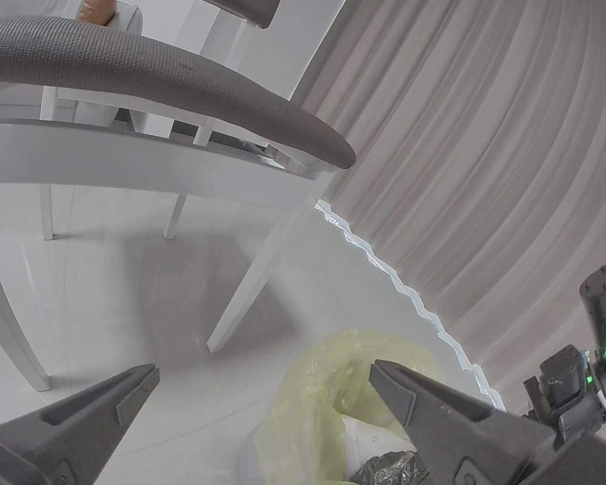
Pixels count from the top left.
Q: Depth reading at pixel column 77, row 270? Measure in inches.
A: 14.1 inches
Q: Distance between pixel column 288, row 204 and pixel column 356, row 112 please
Measure in inches.
A: 63.3 inches
Q: In terms of distance from the camera, by what margin does pixel column 450, row 343 exceed pixel column 48, row 244? Measure in inches.
A: 31.5 inches
